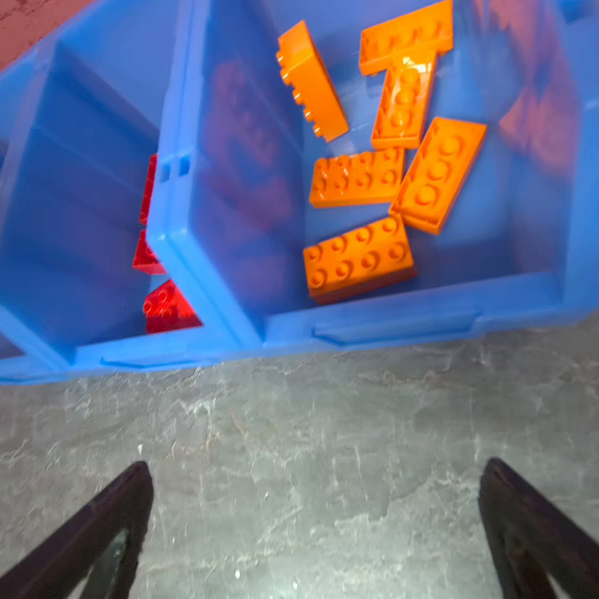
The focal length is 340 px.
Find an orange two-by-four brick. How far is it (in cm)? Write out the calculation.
Position in the image: (442, 165)
Edge pixels: (412, 226), (461, 121)
Span in the image = √((461 − 412)² + (226 − 121)²) = 116 px
Actual span ≈ 6.7 cm
Depth = focal length × actual span / span in the image = 340 × 6.7 / 116 = 19.6 cm
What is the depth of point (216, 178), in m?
0.157
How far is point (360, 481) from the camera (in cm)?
18.7
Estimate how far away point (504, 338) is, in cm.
17.7
